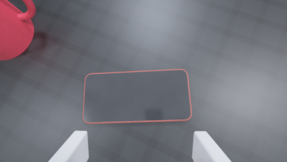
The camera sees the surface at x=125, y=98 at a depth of 21.1 centimetres.
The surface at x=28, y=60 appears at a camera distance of 24.4 centimetres.
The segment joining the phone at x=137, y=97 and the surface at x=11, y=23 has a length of 20.9 centimetres.
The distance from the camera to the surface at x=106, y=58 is 23.5 centimetres.
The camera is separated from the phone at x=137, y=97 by 21.0 centimetres.
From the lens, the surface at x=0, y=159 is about 21.2 centimetres away.
